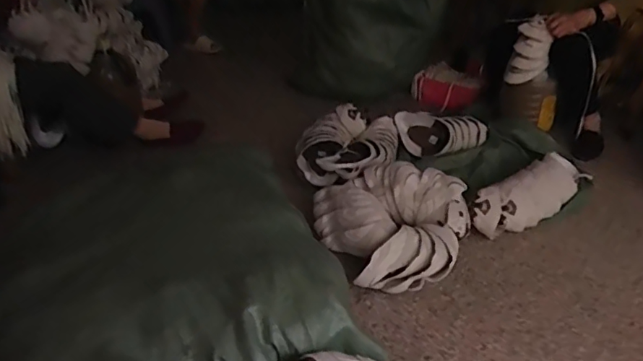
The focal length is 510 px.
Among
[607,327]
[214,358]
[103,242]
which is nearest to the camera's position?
[214,358]

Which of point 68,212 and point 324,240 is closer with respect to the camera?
point 68,212

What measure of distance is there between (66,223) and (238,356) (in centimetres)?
43.8

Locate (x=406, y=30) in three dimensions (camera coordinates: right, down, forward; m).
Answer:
(0.311, -0.549, 1.855)

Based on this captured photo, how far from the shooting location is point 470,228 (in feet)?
4.301

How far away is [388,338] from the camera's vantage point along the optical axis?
1.078m

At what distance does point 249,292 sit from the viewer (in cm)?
79.3

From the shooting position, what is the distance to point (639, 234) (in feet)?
4.635

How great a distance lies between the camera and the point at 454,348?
3.512 ft

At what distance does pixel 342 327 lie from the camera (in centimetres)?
84.3

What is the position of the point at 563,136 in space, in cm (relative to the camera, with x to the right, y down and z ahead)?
(83.3, -15.3, 174.0)

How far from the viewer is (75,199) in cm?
92.6

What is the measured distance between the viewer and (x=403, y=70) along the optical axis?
6.378 ft

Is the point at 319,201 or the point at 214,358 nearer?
the point at 214,358

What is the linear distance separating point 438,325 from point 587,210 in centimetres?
67.8

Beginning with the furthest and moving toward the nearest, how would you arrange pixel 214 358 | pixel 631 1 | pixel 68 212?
pixel 631 1
pixel 68 212
pixel 214 358

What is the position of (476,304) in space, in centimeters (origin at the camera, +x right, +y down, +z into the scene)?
(35.6, 28.5, 116.4)

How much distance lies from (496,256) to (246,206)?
691 millimetres

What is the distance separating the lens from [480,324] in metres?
1.115

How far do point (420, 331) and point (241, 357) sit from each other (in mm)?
496

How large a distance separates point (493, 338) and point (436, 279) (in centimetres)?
18.5

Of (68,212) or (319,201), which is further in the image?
(319,201)

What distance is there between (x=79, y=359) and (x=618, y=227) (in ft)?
4.549
